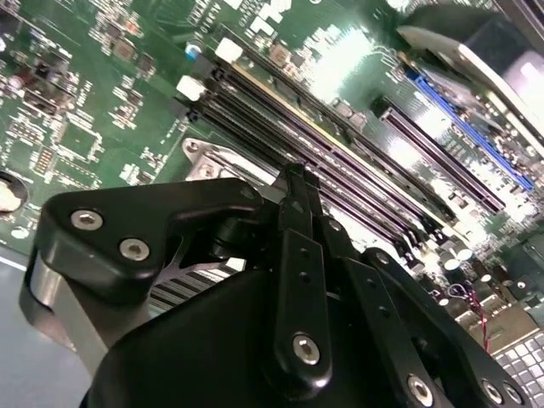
Quick check: how far is point (114, 56) from point (455, 267) in metres?

approx. 0.209 m

Which sits in front relative to the camera, point (388, 65) or point (455, 267)?

point (388, 65)

Need depth of point (82, 313) from the camera. [metres]

approx. 0.068 m

which is nearer, point (114, 56) or point (86, 325)

point (86, 325)

What's the camera depth reading for point (361, 48) in metres?

approx. 0.139 m

